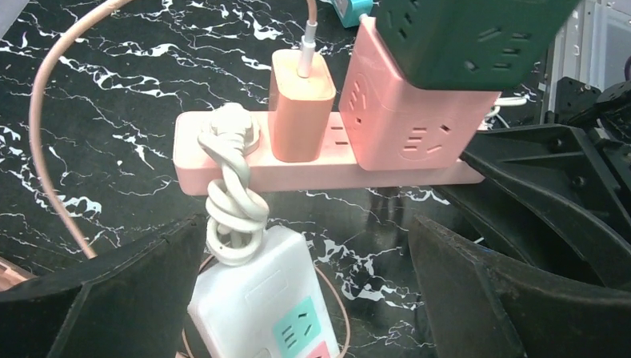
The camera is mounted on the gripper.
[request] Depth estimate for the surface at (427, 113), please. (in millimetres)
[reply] 160 mm
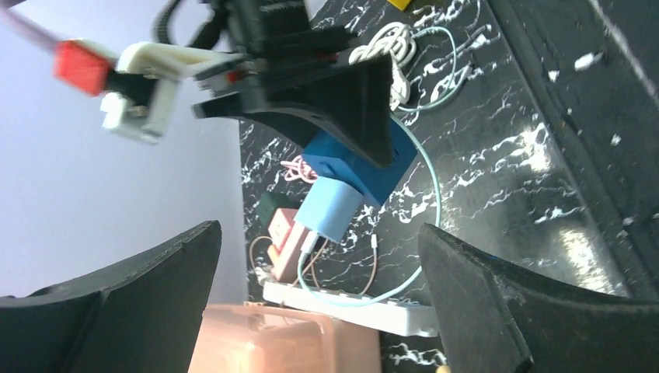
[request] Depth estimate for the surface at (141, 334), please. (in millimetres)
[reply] 86 mm
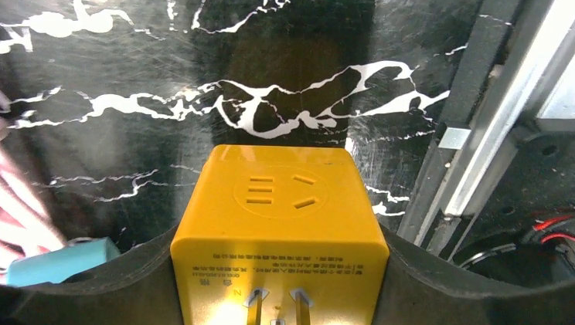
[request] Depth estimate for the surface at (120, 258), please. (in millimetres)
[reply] 89 mm
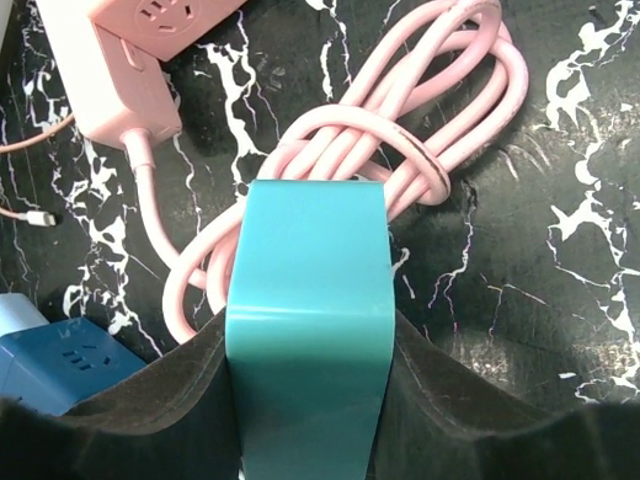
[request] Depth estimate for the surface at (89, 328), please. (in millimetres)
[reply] 306 mm
